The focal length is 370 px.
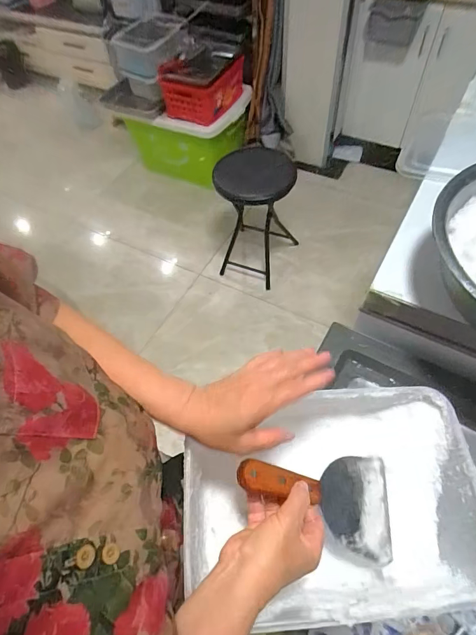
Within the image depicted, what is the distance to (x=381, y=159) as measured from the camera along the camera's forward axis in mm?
1880

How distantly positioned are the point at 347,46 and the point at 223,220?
0.853 m

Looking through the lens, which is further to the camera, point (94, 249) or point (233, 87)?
point (94, 249)

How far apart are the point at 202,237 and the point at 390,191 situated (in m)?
0.879

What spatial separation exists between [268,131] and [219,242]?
55.5cm

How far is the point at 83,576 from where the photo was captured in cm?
22.5

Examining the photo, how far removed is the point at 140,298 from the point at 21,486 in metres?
1.490

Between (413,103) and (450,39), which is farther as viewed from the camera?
(413,103)

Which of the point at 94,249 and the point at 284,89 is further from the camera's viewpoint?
the point at 94,249

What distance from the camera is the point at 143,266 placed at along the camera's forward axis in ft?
5.661

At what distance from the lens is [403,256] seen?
0.595 m

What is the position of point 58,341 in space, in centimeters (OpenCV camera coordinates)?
(-13.7, 1.9, 28.2)

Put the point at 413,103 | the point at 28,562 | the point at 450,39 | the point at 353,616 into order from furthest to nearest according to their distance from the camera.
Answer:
the point at 413,103 → the point at 450,39 → the point at 353,616 → the point at 28,562

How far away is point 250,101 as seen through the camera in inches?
65.57

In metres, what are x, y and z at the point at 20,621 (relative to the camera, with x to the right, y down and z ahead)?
(-0.112, 0.156, 0.191)

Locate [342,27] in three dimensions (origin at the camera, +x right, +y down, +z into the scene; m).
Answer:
(0.378, -1.055, 1.349)

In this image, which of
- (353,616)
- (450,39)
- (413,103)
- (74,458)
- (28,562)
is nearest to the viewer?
(28,562)

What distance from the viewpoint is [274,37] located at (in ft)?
4.461

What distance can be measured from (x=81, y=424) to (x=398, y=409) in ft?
1.236

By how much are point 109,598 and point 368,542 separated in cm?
29.0

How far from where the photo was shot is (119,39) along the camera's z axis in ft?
6.140

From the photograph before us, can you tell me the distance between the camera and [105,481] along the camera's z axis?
10.22 inches

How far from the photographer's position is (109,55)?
2.158 meters
